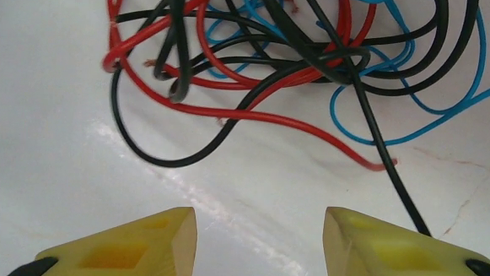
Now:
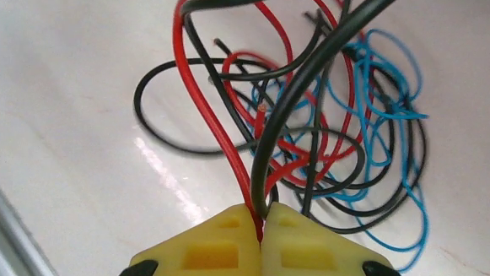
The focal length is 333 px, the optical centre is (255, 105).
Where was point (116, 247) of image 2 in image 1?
[31, 244]
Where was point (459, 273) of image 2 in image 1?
[433, 169]
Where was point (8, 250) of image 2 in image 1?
out of view
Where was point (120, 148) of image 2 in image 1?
out of view
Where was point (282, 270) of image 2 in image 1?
on the gripper
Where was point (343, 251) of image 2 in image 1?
on the gripper
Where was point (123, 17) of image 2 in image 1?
out of view
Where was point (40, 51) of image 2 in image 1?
out of view
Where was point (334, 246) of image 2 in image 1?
on the gripper
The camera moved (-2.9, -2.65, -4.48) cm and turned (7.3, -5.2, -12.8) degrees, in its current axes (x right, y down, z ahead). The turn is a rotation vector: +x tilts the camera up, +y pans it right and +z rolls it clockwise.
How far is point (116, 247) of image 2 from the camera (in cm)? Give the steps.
In image 1: (31, 244)
Lens distortion: small
With the camera's turn undone = (31, 244) rotated by (-7.3, 5.2, 12.8) degrees = (33, 235)
Shift in x = 33 − 116 = -83 px
Pixels from centre = 33 − 255 = -222 px
Depth = (focal length × move right − pixels from centre × move ahead) / shift = (333 × (-2.9) − (-222) × (-4.48)) / (-83) = (-965.7 − 994.56) / (-83) = -1960.26 / (-83) = 23.6 cm
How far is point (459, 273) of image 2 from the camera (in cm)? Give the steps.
In image 1: (433, 169)
Lens distortion: small
With the camera's turn undone = (433, 169) rotated by (-7.3, 5.2, 12.8) degrees = (457, 265)
Shift in y = 265 − 273 = -8 px, too small to triangulate
Estimated depth ≈ 18.8 cm
